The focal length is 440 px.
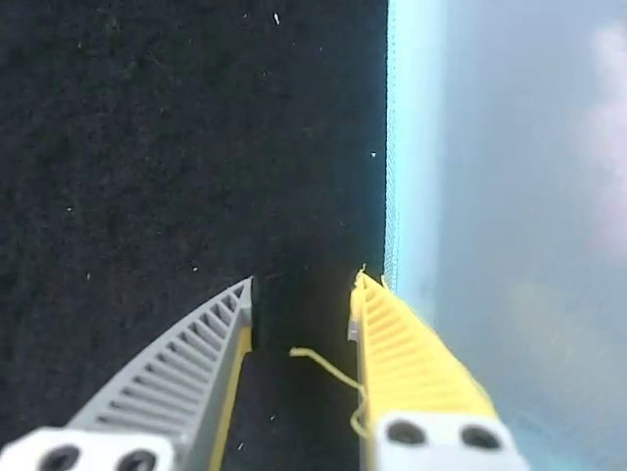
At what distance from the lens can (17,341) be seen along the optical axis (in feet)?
0.499

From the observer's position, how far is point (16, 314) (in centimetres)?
15.5

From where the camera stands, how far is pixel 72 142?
17.3 centimetres

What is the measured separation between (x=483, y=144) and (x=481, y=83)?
0.024 m

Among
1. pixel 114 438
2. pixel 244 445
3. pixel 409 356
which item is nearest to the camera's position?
pixel 114 438

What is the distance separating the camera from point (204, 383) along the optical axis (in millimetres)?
91

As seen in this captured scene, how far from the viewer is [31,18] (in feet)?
0.602

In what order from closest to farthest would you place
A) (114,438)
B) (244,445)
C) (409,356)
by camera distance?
(114,438)
(409,356)
(244,445)

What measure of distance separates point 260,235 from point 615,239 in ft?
0.405

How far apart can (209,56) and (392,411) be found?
159 mm

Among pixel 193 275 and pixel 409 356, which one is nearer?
pixel 409 356

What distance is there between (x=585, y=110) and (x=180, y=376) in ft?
0.524

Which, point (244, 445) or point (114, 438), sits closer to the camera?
point (114, 438)

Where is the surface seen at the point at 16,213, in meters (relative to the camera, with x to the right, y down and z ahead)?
(-0.105, -0.006, 0.165)

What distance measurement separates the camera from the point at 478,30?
0.173 metres

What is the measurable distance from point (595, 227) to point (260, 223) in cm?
11.8

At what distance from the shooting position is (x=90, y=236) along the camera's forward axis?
0.165 meters

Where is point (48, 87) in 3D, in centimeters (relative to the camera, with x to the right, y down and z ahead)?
(-10.0, -5.6, 17.7)

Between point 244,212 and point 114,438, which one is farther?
point 244,212

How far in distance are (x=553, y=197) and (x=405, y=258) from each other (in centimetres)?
5.7

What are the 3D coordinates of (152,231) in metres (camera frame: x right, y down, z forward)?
(-0.056, 0.001, 0.168)

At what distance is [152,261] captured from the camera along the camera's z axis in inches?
6.51

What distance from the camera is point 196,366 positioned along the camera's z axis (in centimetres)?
9.6
